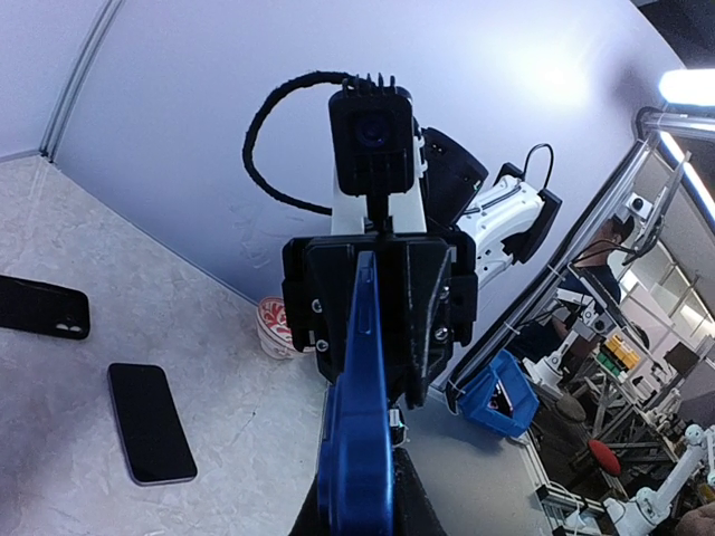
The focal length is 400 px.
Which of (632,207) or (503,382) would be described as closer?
(632,207)

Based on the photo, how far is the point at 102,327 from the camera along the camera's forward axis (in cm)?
41.0

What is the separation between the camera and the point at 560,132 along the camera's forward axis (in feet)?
2.110

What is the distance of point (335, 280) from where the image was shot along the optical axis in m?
0.157

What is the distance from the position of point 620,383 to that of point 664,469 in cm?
96.2

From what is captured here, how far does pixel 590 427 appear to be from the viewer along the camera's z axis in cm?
316.6

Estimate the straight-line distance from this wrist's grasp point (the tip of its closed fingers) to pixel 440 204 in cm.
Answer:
22.6

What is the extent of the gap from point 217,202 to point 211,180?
44 millimetres

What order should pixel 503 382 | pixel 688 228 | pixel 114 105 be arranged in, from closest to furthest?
pixel 114 105 → pixel 503 382 → pixel 688 228

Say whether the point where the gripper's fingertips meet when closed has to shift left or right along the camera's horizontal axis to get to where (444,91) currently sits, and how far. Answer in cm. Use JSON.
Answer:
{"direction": "right", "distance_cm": 14.6}

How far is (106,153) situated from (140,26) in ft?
0.865

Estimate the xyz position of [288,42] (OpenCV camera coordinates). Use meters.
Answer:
(-0.121, -0.390, 0.599)

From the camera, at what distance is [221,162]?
67.4 cm

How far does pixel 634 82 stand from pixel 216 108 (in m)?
0.814

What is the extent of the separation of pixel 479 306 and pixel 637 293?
3876 mm

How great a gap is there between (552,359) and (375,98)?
53.33 inches

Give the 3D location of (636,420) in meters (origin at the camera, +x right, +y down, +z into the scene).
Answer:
(2.519, 1.378, 2.786)

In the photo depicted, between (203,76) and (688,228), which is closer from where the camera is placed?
(203,76)

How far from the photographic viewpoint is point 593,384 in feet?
10.622

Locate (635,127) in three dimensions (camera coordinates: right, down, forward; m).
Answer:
(0.559, -0.285, 0.628)

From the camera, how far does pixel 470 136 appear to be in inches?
25.77

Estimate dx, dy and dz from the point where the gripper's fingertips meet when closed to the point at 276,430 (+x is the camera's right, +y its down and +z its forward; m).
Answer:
(-0.106, 0.154, 0.371)

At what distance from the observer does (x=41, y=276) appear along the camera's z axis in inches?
15.50

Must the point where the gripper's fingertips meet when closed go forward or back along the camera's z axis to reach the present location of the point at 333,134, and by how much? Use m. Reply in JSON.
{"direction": "forward", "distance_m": 0.070}

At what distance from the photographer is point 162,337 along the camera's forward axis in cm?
47.0

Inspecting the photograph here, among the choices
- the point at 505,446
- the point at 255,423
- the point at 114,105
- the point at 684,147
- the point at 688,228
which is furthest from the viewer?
the point at 688,228

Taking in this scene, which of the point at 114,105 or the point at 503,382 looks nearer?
the point at 114,105
